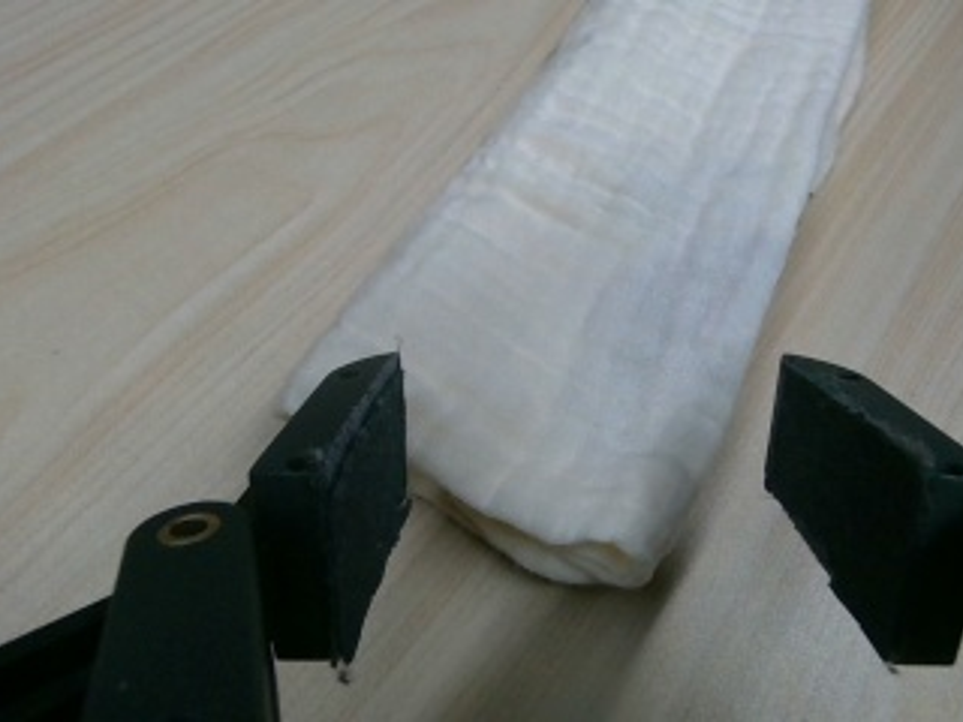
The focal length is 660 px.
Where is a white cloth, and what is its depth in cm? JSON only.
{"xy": [567, 302], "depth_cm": 14.4}
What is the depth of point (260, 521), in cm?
6.6
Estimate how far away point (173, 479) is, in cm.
12.3
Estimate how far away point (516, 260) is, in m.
0.149
